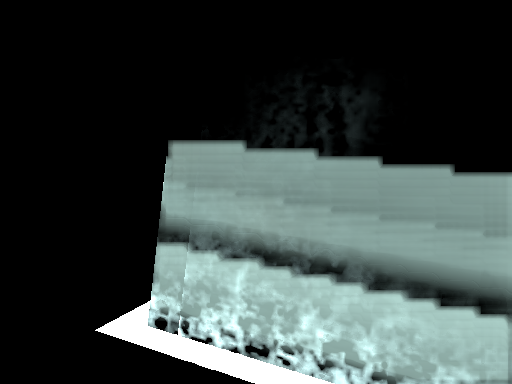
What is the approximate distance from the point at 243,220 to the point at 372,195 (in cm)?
32.7

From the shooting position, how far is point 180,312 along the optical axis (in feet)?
3.30

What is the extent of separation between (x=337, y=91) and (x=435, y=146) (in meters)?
0.25

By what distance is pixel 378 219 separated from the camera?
832mm

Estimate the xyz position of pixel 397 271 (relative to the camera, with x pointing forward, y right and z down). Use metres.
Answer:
(0.823, 0.324, 0.182)

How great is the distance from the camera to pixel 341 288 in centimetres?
86.4

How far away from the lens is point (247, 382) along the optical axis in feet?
2.76

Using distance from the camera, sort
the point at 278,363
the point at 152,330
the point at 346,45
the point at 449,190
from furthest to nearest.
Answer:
the point at 152,330 → the point at 278,363 → the point at 346,45 → the point at 449,190

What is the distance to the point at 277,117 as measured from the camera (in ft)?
2.95

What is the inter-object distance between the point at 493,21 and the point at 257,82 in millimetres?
524

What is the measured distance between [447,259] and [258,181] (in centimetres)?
46.9

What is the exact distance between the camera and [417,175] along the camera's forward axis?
2.635ft

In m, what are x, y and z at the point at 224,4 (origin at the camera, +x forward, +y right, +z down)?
(0.936, -0.082, -0.489)

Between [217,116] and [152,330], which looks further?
[152,330]

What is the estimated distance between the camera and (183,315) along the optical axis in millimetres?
1004

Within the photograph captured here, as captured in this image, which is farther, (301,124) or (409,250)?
(301,124)

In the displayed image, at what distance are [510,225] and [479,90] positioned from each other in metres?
0.29

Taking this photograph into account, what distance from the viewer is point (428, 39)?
78.7 centimetres

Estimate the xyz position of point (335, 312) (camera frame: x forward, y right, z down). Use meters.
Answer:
(0.870, 0.193, 0.292)

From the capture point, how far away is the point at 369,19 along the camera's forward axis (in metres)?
0.82

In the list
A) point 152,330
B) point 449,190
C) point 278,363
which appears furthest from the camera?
point 152,330

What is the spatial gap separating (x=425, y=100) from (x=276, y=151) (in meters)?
0.36
